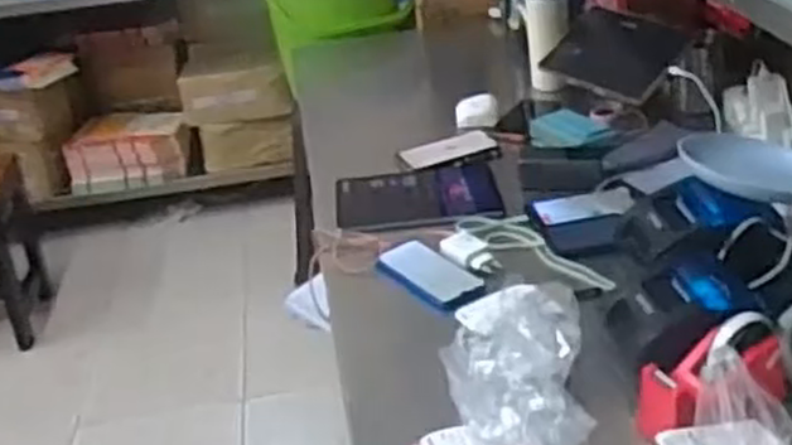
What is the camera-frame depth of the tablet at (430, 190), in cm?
147.1
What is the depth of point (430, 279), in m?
1.266
